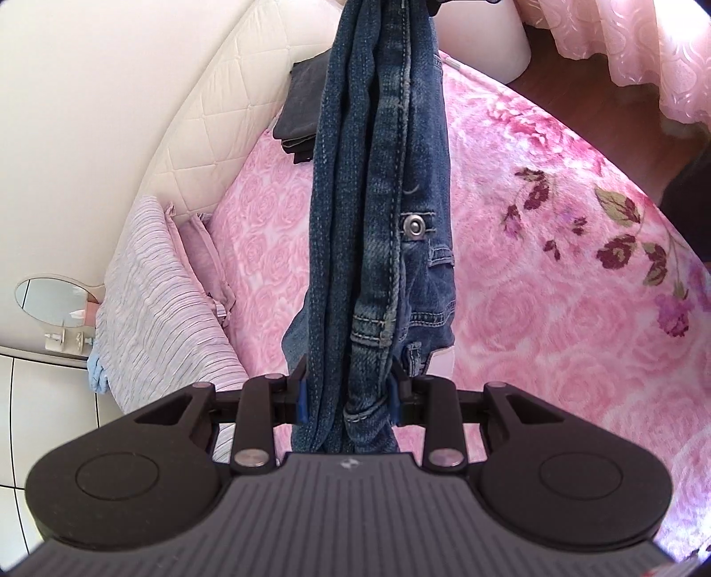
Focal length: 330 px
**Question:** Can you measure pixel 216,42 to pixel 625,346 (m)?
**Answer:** About 1.242 meters

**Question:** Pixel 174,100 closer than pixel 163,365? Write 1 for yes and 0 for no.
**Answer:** 0

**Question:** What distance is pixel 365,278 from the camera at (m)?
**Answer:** About 0.111 meters

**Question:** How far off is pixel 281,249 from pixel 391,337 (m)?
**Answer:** About 0.698 meters

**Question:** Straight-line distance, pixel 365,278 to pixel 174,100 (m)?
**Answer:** About 1.136 meters

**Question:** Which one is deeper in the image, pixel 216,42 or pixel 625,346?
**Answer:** Pixel 216,42

